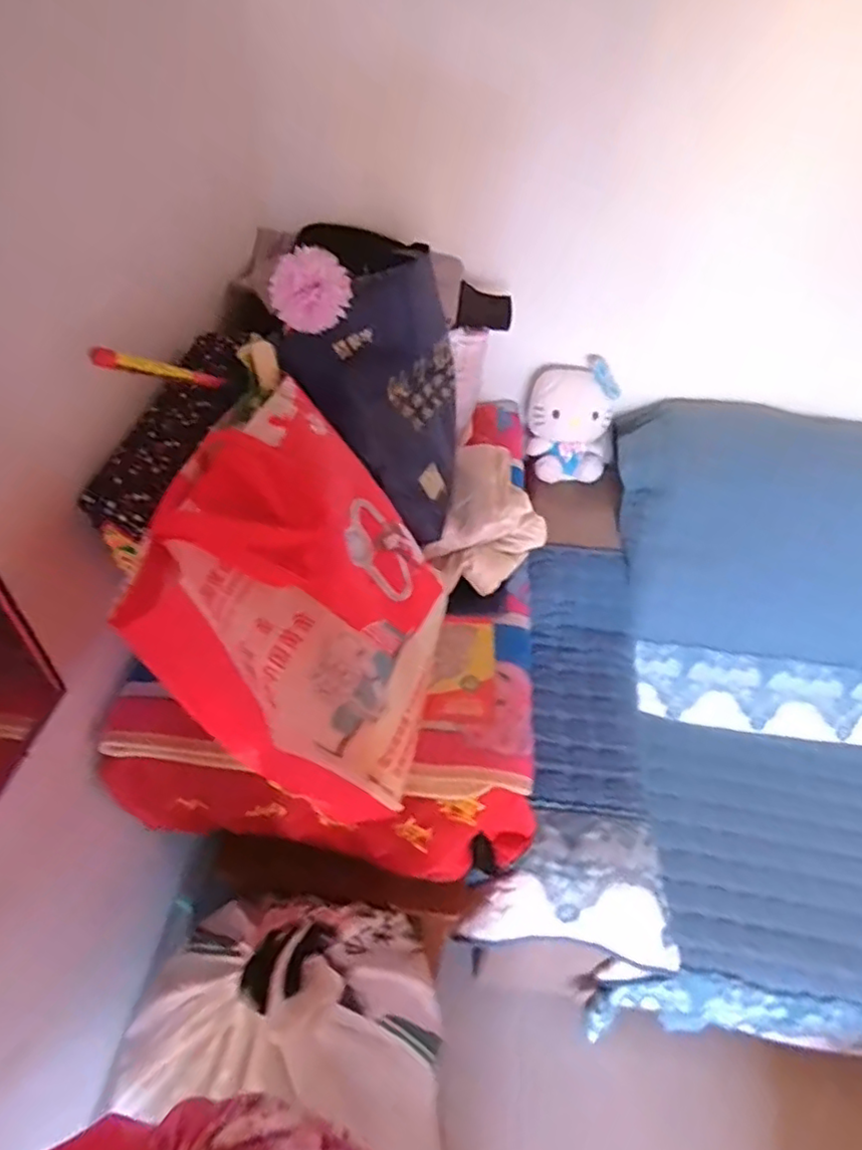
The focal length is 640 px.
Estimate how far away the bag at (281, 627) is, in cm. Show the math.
Endpoints: (165, 492), (410, 768)
Real span ~ 36.6 cm
Span in the image = sqrt((410 - 165)**2 + (768 - 492)**2) = 369 px
Distance = focal length * real span / span in the image = 640 * 36.6 / 369 = 63.5 cm
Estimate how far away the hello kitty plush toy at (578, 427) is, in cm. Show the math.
Endpoints: (589, 354), (589, 483)
Real span ~ 24.4 cm
Span in the image = 483 - 354 = 129 px
Distance = focal length * real span / span in the image = 640 * 24.4 / 129 = 121.1 cm
